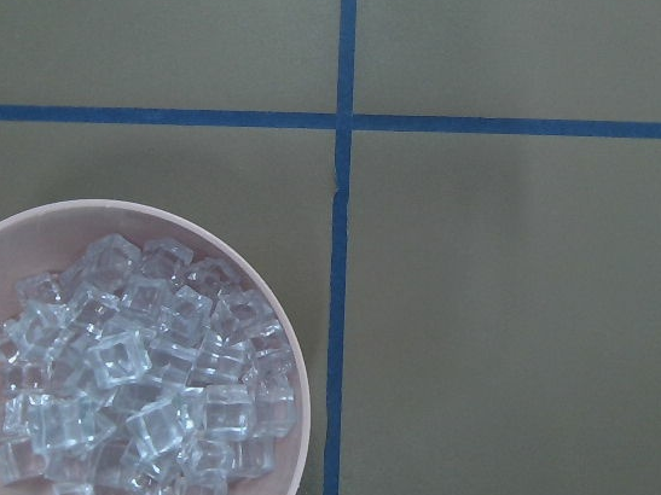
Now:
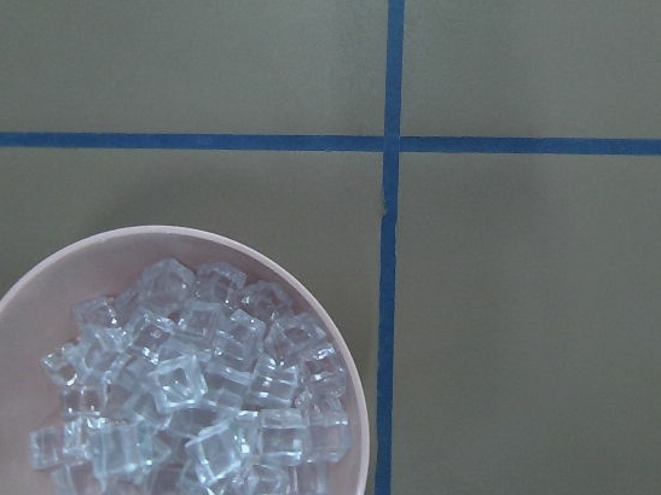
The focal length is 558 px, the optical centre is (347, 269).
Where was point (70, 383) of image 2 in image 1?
[12, 360]
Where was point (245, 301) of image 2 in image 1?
[192, 277]
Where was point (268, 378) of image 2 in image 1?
[215, 355]
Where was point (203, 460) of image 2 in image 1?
[145, 435]
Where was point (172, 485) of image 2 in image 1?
[116, 461]
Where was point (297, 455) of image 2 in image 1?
[243, 431]
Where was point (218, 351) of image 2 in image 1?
[164, 328]
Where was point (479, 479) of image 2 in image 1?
[425, 454]
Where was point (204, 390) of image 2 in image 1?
[148, 366]
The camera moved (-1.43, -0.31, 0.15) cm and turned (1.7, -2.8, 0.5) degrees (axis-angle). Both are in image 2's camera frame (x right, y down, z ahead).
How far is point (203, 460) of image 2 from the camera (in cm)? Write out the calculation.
Same point in image 1: (145, 435)
Lens distortion: small
Without the rotation = (145, 435) rotated by (-1.7, 2.8, -0.5) degrees = (175, 452)
Parallax in x = 175 − 203 = -28 px
Pixels from centre = 175 − 347 = -172 px
Depth = (focal length × move right − pixels from centre × move ahead) / parallax = (558 × (-1.43) − (-172) × 0.15) / (-28) = (-797.94 − (-25.8)) / (-28) = -772.14 / (-28) = 27.6 cm
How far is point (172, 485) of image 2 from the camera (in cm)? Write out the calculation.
Same point in image 1: (116, 461)
Lens distortion: small
Without the rotation = (116, 461) rotated by (-1.7, 2.8, -0.5) degrees = (147, 478)
Parallax in x = 147 − 172 = -25 px
Pixels from centre = 147 − 347 = -200 px
Depth = (focal length × move right − pixels from centre × move ahead) / parallax = (558 × (-1.43) − (-200) × 0.15) / (-25) = (-797.94 − (-30)) / (-25) = -767.94 / (-25) = 30.7 cm
